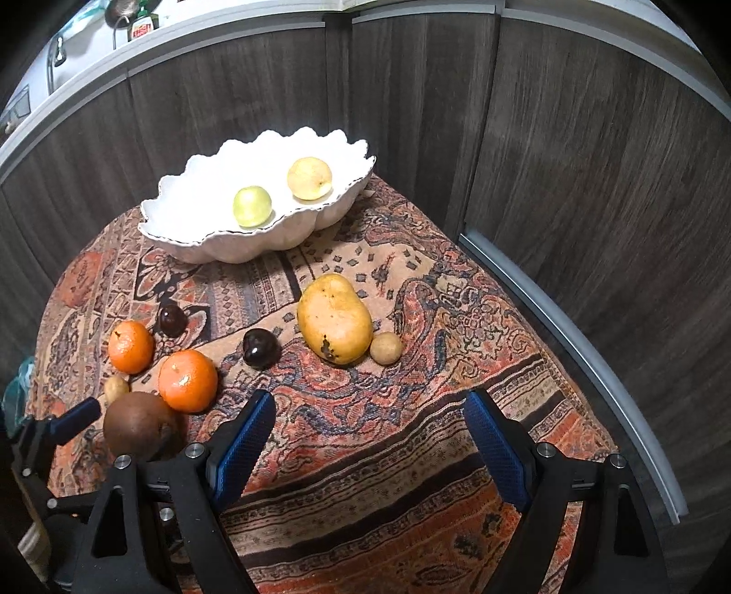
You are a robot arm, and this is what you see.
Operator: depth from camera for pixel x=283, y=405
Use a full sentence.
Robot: In camera coordinates, pixel x=283, y=405 has a depth of 178 mm.
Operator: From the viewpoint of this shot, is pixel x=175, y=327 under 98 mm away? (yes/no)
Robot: no
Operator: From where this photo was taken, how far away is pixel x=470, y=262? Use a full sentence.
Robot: The estimated depth of pixel x=470, y=262 from the camera is 262 mm.
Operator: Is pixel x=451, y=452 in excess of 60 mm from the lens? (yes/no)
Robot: yes
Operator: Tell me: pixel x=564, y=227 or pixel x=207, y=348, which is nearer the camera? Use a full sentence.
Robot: Of pixel x=564, y=227 and pixel x=207, y=348, nearest the camera position is pixel x=207, y=348.
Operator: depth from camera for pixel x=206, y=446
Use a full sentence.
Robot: The picture puts pixel x=206, y=446 at a depth of 70 mm.
